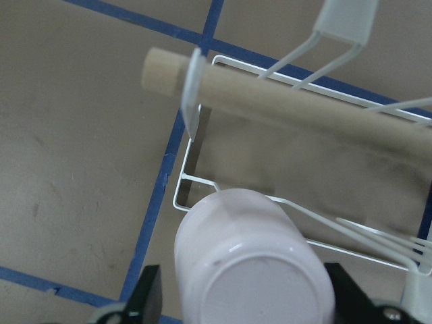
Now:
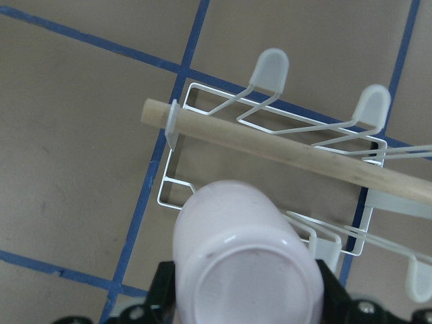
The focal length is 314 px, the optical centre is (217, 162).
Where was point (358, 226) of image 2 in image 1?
[425, 237]
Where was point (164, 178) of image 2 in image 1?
[181, 175]
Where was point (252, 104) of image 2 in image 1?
[291, 83]
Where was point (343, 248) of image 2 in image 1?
[408, 266]
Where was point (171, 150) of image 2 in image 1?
[191, 139]
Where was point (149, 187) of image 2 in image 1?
[163, 186]
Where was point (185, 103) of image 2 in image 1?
hidden
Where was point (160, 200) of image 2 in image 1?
[177, 203]
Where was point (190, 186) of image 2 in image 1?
[213, 185]
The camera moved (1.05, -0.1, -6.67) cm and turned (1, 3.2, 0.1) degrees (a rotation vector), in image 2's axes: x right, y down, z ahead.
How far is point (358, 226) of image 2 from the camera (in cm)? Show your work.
Same point in image 1: (425, 237)
Lens distortion: small
With the camera's turn undone = (425, 237) rotated by (-1, -3.2, -0.1) degrees = (402, 240)
Disparity in x = 402 - 358 = 44 px
Pixels from centre = 402 - 217 = 185 px
Depth = (focal length * move right - pixels from centre * move ahead) / disparity = (314 * 1.05 - 185 * (-6.67)) / 44 = (329.7 - (-1233.95)) / 44 = 1563.65 / 44 = 35.5 cm
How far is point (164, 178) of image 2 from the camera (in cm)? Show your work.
Same point in image 1: (181, 175)
Lens distortion: small
With the camera's turn undone = (181, 175) rotated by (-1, -3.2, -0.1) degrees = (163, 181)
Disparity in y = 181 - 178 = 3 px, too small to triangulate
Depth ≈ 32.8 cm
